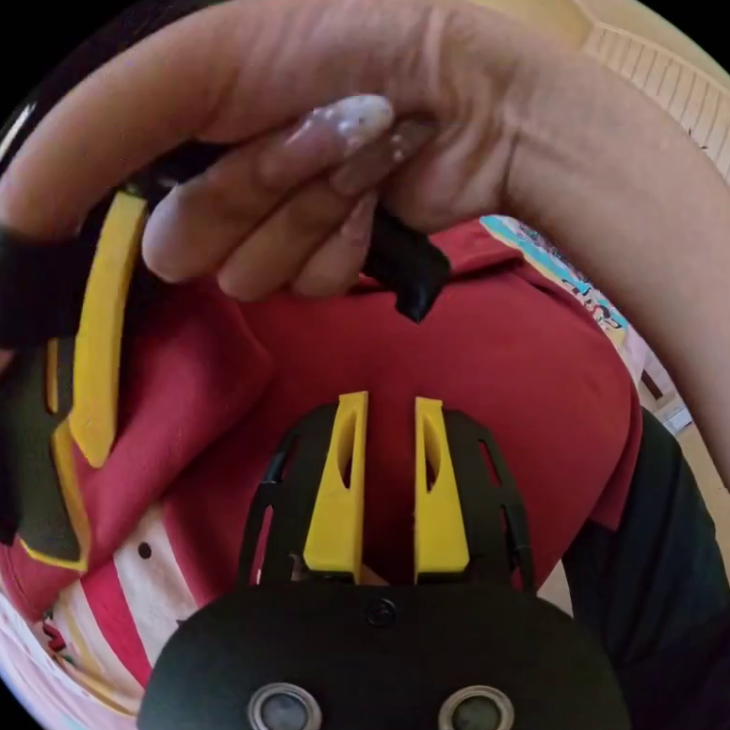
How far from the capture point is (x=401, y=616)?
38mm

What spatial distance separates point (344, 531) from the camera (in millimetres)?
64

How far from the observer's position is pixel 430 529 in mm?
63

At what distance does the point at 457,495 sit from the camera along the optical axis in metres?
0.072

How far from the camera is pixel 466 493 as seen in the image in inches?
2.85

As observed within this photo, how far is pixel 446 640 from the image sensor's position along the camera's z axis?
3.2cm

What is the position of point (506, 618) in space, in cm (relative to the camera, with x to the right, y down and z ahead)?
(2.8, 5.1, 3.3)

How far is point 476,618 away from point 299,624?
3.7 cm

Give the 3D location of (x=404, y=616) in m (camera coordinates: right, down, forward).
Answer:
(0.007, 0.050, 0.037)

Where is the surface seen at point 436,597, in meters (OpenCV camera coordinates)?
(0.014, 0.048, 0.040)

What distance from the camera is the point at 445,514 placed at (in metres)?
0.066

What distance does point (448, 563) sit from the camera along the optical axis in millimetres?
53

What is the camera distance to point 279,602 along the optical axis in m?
0.041

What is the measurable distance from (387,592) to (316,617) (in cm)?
1.6
